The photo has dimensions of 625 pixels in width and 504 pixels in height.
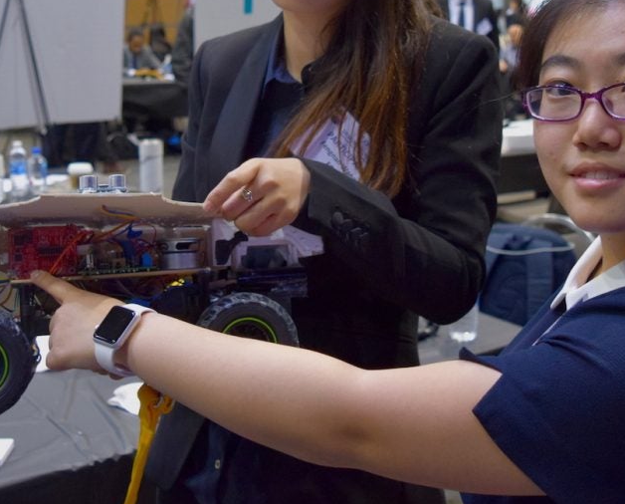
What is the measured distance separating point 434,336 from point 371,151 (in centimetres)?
151

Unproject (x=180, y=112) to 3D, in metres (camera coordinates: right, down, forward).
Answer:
(-1.24, -1.31, 8.27)

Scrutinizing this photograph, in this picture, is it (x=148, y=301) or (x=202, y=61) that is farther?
(x=202, y=61)

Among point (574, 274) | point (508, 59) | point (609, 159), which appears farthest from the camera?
point (508, 59)

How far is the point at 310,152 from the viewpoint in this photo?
911mm

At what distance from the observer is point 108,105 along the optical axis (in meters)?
3.54

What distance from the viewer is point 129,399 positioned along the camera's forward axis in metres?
1.69

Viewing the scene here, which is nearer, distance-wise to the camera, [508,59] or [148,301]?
[148,301]

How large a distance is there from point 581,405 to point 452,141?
40 cm

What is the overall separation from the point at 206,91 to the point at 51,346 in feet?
1.55

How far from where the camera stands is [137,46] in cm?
948

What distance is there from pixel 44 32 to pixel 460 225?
2.73 meters

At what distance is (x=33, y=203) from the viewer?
662 millimetres

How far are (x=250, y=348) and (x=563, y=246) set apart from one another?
9.05ft

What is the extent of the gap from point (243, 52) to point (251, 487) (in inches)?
19.5

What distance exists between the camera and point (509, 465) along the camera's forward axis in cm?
61

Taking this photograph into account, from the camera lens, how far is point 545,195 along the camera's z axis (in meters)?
6.37

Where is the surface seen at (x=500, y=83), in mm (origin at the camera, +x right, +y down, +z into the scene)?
(207, -187, 977)

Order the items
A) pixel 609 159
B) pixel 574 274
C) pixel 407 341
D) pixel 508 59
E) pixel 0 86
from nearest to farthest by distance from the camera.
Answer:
pixel 609 159 < pixel 574 274 < pixel 407 341 < pixel 0 86 < pixel 508 59

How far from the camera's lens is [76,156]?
637cm

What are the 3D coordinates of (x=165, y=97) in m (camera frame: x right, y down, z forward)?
(-1.36, -1.43, 8.12)

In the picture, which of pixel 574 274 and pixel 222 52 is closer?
pixel 574 274

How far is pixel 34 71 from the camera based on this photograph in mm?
3204
